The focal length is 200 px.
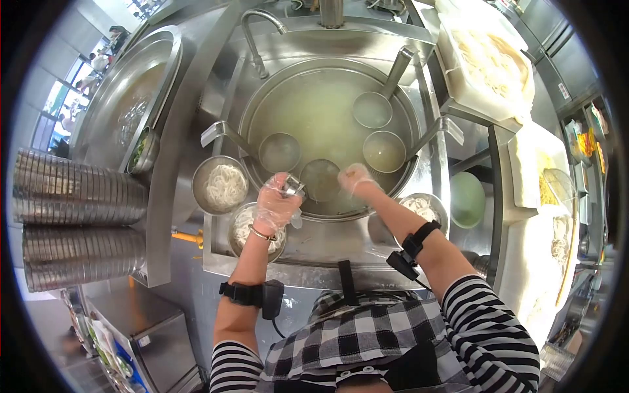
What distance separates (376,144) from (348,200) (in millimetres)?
246

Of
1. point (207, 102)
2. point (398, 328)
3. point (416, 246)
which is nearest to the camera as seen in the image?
point (398, 328)

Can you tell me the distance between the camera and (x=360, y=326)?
22.0 cm

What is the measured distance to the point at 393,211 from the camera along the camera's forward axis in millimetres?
359

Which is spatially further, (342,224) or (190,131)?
(190,131)

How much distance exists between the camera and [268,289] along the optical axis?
0.979 feet

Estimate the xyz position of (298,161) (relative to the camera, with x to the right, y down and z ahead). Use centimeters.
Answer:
(-4.6, -10.5, 59.1)

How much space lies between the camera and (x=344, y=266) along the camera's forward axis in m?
0.48

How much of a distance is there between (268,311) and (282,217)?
6.51 inches

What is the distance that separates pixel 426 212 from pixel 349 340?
1.254ft

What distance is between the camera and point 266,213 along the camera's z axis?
0.32 metres

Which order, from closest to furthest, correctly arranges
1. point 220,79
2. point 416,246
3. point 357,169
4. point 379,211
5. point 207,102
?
1. point 416,246
2. point 379,211
3. point 357,169
4. point 207,102
5. point 220,79

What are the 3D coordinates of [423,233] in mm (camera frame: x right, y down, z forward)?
(179, 60, 295)

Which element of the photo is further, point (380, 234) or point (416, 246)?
point (380, 234)

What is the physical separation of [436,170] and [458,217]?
879 mm

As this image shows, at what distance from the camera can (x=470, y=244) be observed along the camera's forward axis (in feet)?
3.31

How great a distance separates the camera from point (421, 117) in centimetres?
53.5

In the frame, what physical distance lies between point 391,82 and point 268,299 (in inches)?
23.52

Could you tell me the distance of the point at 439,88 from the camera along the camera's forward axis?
524 mm

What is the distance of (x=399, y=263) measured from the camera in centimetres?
33.6

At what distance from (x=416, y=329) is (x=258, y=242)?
0.885ft

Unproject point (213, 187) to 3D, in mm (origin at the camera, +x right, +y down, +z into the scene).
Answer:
(-270, -26, 494)

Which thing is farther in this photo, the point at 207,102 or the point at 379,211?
the point at 207,102
